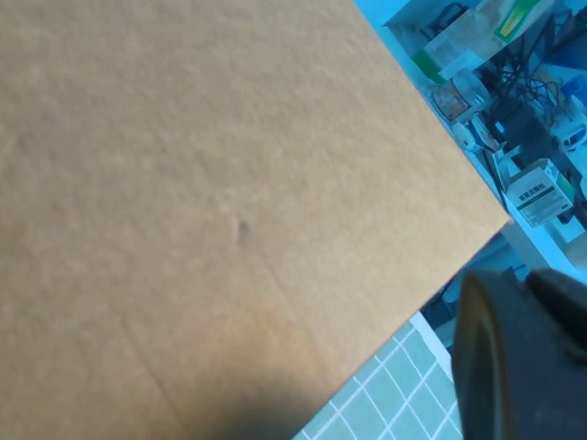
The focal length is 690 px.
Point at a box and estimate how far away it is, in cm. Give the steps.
Pixel: (539, 190)
Edge pixels: (524, 169), (556, 216)
Apparent size = sqrt((556 - 524)^2 + (216 - 169)^2) = 57 px
Physical size ≈ 8.9 cm
Depth = focal length * physical size / apparent size = 690 * 8.9 / 57 = 107.7 cm
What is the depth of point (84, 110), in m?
0.10
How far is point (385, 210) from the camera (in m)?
0.15
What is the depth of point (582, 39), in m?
1.64
